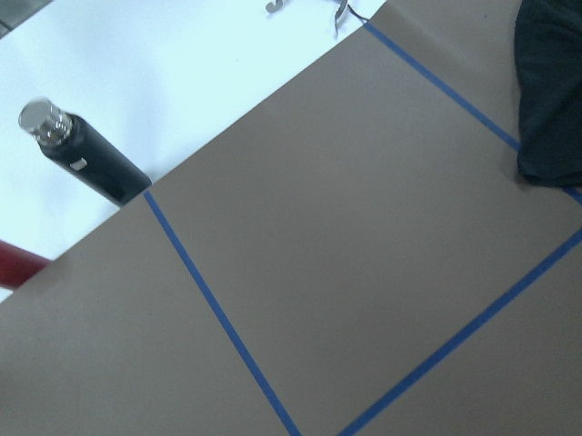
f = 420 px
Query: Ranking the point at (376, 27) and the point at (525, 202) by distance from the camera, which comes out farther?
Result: the point at (376, 27)
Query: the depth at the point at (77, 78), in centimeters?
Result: ~87.5 cm
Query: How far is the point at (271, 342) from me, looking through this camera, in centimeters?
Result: ~48.8 cm
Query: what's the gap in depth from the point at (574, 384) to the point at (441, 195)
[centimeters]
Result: ~9.7 cm
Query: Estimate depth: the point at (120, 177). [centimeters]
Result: ~65.5 cm
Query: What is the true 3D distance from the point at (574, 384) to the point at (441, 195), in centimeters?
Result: ~23.4 cm
